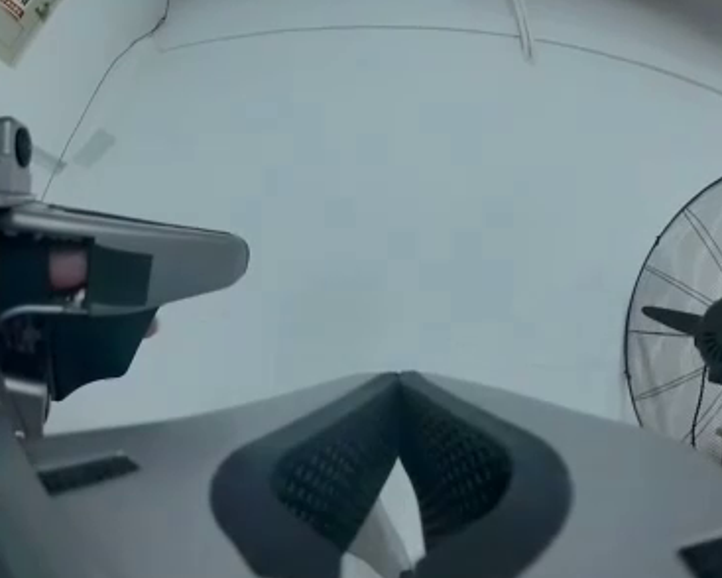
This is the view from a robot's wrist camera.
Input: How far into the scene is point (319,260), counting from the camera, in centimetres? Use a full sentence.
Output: Seen from the camera, point (319,260) lies at a depth of 83 centimeters.
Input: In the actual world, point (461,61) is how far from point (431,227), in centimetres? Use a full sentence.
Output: From point (461,61) to point (431,227) it is 64 centimeters.
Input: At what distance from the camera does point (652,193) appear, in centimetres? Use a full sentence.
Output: The distance between the lens and point (652,193) is 69 centimeters.
